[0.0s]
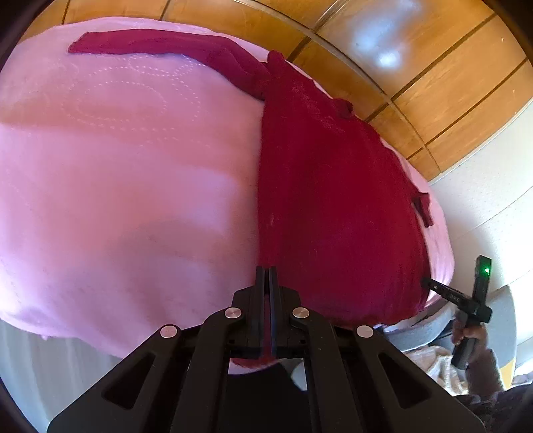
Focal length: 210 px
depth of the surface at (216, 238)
0.131 metres
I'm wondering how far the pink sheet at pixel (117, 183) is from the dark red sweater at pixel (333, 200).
0.187 metres
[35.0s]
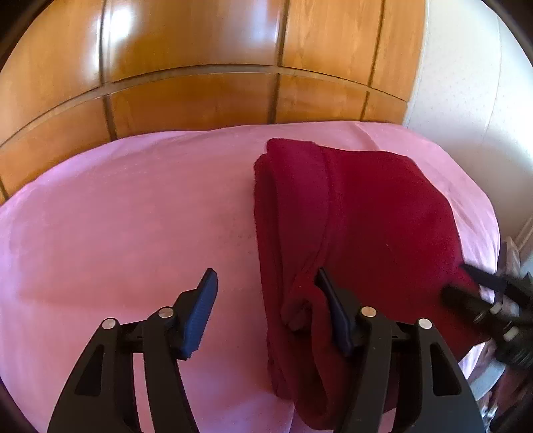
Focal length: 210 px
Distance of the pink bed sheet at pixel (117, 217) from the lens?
0.187 metres
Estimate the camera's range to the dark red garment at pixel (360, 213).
0.152 metres
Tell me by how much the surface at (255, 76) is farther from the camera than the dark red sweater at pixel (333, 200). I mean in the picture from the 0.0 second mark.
0.030 metres
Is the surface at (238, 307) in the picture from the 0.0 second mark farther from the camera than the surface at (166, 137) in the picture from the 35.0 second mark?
Nope
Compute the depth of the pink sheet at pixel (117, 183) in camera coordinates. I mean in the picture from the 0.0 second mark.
0.097 metres
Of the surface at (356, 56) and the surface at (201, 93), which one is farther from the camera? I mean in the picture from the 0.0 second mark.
The surface at (356, 56)
